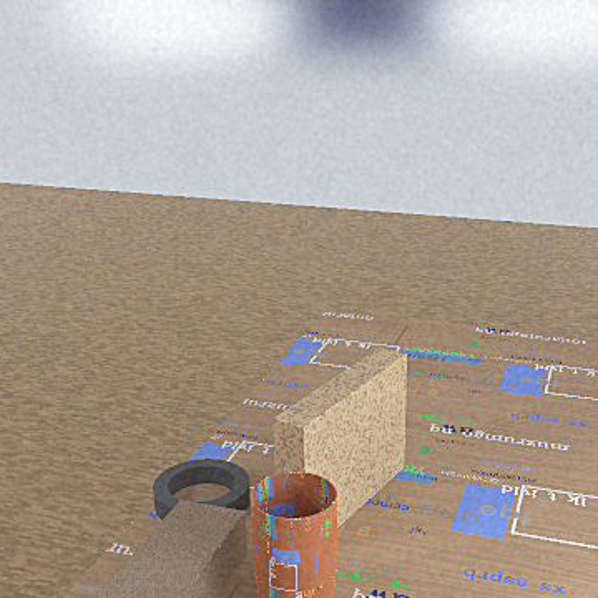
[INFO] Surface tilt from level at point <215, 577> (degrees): 90
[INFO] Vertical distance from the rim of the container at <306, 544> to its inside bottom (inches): 5
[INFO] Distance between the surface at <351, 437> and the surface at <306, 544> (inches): 8
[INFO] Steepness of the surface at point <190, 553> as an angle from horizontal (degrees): 0
